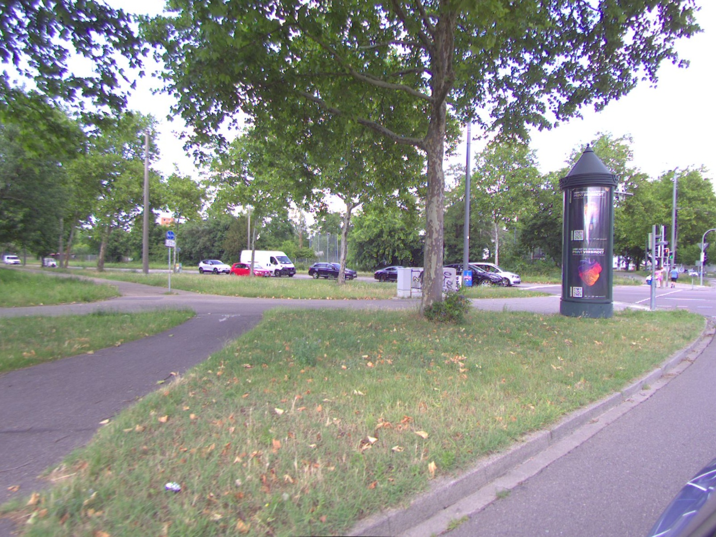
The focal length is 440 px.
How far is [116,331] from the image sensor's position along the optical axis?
8042 mm

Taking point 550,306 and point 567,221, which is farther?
point 550,306

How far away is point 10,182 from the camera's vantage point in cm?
1788

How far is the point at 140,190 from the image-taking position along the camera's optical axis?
125 feet

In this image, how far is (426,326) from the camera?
9.31 meters

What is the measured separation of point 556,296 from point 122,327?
19.9m

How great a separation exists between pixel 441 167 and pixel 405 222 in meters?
14.1

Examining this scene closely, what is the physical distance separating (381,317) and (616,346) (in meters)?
4.64

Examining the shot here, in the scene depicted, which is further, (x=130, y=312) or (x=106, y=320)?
(x=130, y=312)

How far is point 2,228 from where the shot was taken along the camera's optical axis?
19.9 m

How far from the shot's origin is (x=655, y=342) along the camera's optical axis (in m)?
8.67

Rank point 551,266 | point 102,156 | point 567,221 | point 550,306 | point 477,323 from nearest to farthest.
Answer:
point 477,323 → point 567,221 → point 550,306 → point 102,156 → point 551,266

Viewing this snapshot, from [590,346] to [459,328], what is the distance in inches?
92.5

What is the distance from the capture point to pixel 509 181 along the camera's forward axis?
44.4 metres

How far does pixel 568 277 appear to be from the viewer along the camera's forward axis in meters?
14.6

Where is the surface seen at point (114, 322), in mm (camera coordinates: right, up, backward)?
(-5112, -1084, -9179)

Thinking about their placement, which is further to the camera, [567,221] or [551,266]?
[551,266]

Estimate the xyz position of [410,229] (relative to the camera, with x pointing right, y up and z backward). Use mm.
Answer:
(2867, 2075, -24534)

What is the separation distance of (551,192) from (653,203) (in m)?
9.33

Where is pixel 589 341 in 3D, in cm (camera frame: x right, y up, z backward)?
(418, -127, -819)

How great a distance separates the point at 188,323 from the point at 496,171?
4078 cm

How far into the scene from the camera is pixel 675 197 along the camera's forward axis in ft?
170

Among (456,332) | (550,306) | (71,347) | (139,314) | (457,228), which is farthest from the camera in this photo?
(457,228)
